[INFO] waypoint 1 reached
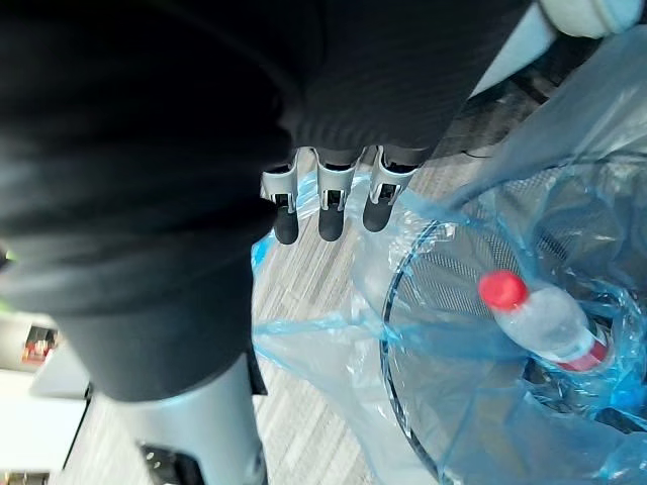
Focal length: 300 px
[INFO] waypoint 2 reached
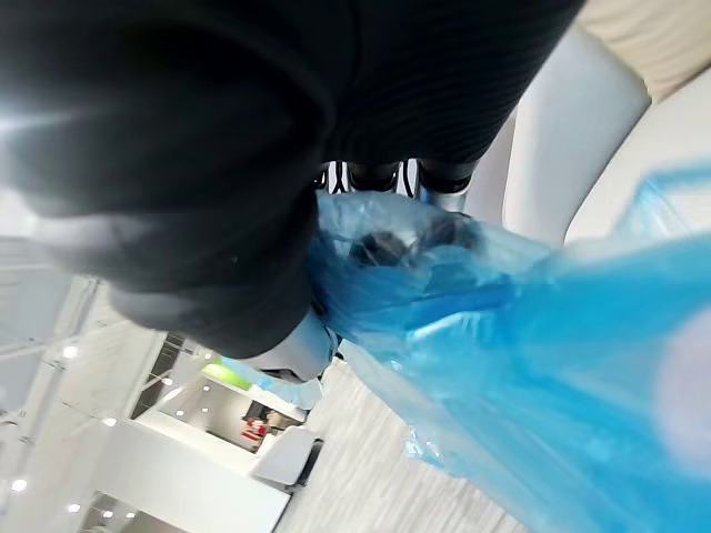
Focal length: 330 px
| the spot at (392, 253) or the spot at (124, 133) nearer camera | spot at (124, 133) |
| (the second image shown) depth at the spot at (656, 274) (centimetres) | 11.3 |
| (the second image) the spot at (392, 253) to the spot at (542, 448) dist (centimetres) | 6.5 |
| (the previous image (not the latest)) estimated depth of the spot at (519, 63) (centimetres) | 36.0 |
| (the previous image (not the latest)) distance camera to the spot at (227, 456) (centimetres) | 7.3 |
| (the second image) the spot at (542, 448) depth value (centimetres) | 8.7 |
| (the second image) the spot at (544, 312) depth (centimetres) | 10.2 |
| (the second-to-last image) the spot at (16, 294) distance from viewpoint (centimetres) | 5.0 |
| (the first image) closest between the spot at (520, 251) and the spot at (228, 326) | spot at (228, 326) |
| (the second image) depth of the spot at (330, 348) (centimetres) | 10.6 |
